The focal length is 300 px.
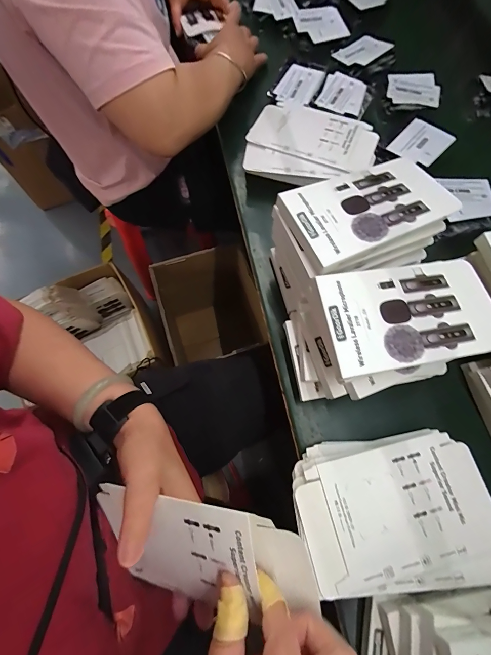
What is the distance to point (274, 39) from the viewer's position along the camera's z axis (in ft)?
2.08

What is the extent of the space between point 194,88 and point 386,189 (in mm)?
325

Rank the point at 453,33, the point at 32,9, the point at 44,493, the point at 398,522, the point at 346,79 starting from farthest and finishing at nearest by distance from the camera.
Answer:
the point at 453,33 > the point at 346,79 > the point at 32,9 > the point at 398,522 > the point at 44,493

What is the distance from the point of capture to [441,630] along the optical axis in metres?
0.23

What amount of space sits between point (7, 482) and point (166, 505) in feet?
0.35

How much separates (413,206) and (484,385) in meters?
0.23

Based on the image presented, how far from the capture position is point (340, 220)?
0.31 m

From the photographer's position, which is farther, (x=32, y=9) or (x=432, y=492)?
(x=32, y=9)

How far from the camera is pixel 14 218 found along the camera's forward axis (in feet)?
5.30

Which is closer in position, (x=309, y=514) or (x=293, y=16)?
(x=309, y=514)

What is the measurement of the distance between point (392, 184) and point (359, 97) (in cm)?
31.5

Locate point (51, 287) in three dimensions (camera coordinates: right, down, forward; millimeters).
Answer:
(-534, -108, 839)

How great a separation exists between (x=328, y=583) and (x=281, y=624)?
0.449 ft

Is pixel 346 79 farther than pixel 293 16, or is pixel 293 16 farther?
pixel 293 16

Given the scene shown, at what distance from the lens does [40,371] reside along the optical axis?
30.6 cm

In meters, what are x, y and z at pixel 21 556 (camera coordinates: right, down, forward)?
(-0.141, 0.144, 0.185)

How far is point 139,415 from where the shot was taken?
0.936 feet

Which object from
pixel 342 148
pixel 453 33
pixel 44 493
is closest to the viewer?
pixel 44 493

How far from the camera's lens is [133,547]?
0.644ft

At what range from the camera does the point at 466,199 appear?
1.484 ft

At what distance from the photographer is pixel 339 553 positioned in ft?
0.93

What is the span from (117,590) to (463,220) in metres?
0.62

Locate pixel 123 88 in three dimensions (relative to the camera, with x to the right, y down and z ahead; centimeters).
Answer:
(-15.3, -30.0, 39.0)
